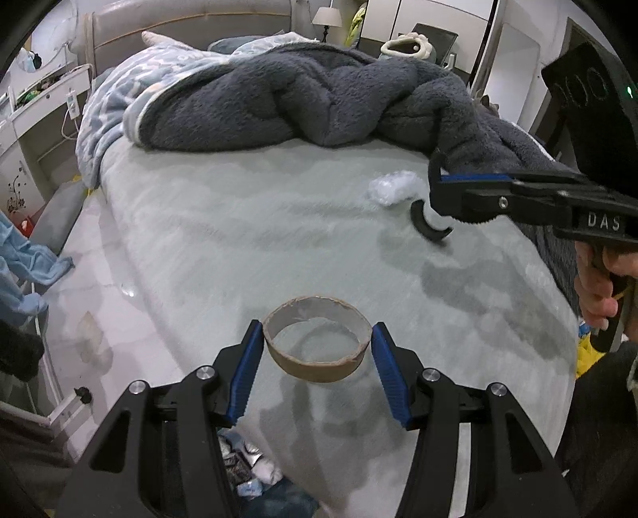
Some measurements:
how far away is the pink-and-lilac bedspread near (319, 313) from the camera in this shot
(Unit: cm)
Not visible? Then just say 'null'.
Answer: null
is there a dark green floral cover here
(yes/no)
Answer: No
